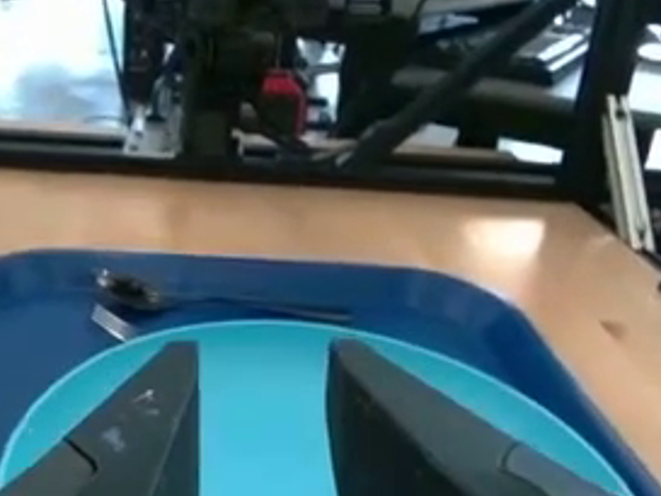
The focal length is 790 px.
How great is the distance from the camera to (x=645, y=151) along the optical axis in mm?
874

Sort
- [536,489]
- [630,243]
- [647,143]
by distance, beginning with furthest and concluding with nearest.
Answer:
[647,143]
[630,243]
[536,489]

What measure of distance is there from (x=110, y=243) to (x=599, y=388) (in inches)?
13.72

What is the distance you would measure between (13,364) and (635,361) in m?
0.379

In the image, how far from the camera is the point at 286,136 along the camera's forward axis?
77.2 cm

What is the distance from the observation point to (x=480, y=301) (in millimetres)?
534

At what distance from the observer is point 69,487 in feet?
0.208

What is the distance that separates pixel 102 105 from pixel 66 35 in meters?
1.556

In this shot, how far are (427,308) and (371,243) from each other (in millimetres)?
117

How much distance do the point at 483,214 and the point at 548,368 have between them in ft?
1.032

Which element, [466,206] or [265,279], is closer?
[265,279]

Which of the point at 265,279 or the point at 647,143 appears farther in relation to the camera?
the point at 647,143

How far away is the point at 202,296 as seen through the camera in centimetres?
52.6

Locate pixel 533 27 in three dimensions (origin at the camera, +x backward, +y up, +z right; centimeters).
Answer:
(-74.1, 19.7, 17.6)

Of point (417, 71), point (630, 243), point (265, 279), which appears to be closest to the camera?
point (265, 279)

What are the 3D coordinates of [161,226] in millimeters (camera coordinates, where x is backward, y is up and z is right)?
(-632, 18, -140)

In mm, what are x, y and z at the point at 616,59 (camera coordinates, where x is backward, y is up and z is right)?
(-758, 170, 250)

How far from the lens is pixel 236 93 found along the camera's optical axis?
73.5 centimetres

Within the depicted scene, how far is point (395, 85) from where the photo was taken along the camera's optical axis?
0.988 m

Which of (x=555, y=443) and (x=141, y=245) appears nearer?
(x=555, y=443)

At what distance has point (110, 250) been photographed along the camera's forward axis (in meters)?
0.524

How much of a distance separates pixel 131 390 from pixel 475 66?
70.3 cm

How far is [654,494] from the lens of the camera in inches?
14.25
